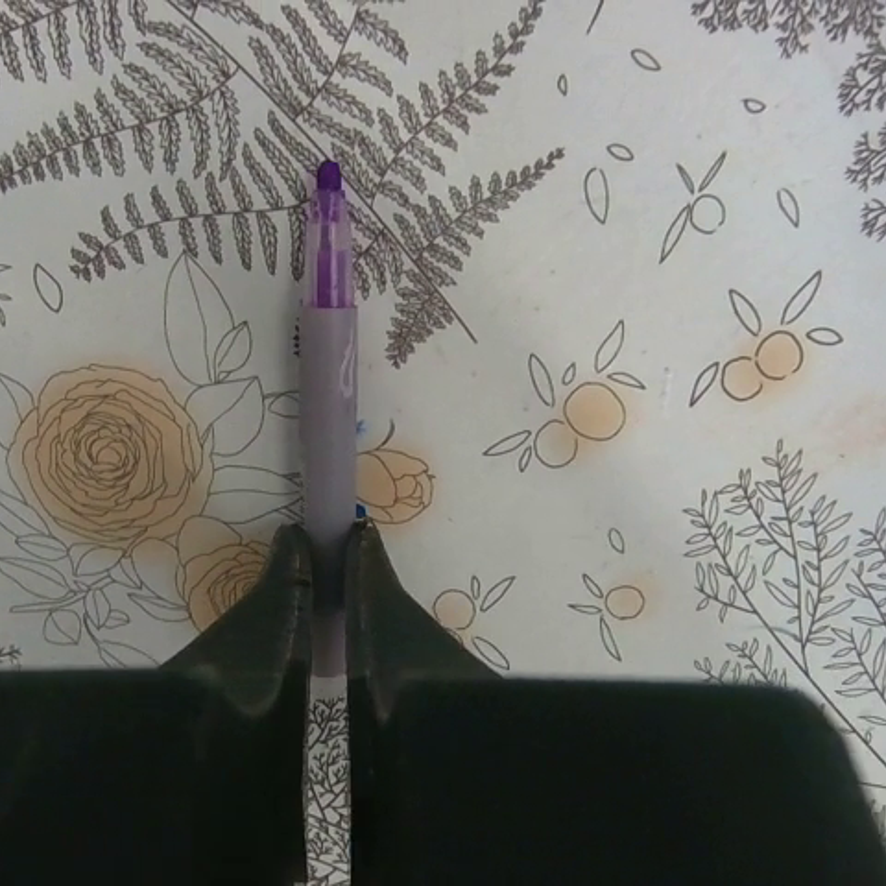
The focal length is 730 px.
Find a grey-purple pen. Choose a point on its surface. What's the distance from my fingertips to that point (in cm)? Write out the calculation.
Where the fingertips would meet: at (333, 544), depth ≈ 14.9 cm
Grey-purple pen: at (329, 305), depth ≈ 13.2 cm
Ahead = object depth − fingertip depth = 13.2 − 14.9 = -1.7 cm
Right of the fingertips ≈ -0.1 cm
Down from the fingertips ≈ -4.6 cm
Total distance = √(ahead² + right² + down²) = √((-1.7)² + (-0.1)² + (-4.6)²) = 4.9 cm
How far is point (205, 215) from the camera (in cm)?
13.6
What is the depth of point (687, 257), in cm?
13.6
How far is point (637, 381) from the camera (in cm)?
14.2
